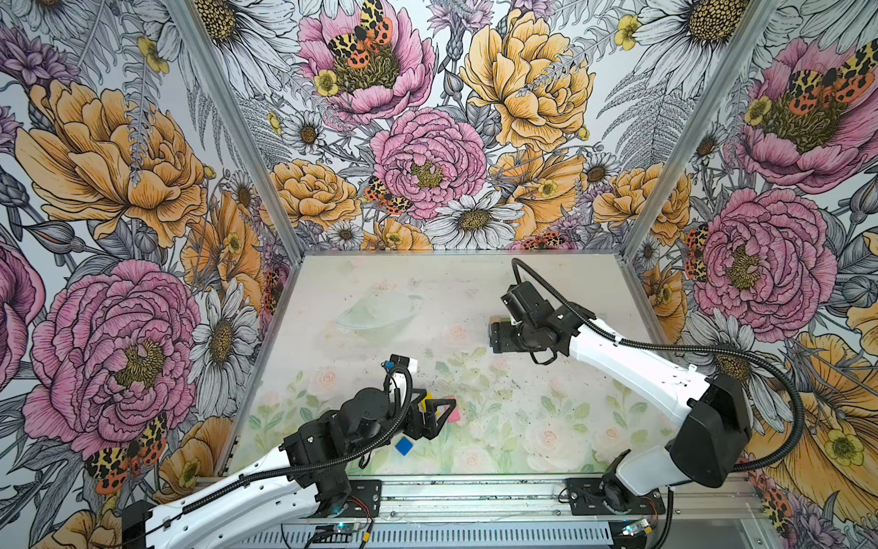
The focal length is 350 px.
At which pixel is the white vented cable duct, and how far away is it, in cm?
(431, 536), 71.8 cm
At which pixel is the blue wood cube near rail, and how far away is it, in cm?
(404, 446), 82.1 cm
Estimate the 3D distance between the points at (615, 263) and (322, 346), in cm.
101.2
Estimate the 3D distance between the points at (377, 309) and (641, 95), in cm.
92.6
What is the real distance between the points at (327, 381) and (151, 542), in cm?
49.3
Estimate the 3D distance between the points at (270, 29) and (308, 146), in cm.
27.0
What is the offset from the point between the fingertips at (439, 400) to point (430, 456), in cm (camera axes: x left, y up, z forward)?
2.2, -16.3, 9.6
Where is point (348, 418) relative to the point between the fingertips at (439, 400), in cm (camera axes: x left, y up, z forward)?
13.0, 3.9, -19.9
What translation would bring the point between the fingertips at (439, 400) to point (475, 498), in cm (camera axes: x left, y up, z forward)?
-7.8, -23.5, 5.1
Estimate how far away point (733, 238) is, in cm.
81.9
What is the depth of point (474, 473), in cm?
79.1
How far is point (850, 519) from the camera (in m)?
0.588
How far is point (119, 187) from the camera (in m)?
0.596
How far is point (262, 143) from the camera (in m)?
0.960
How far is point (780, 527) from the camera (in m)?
0.709
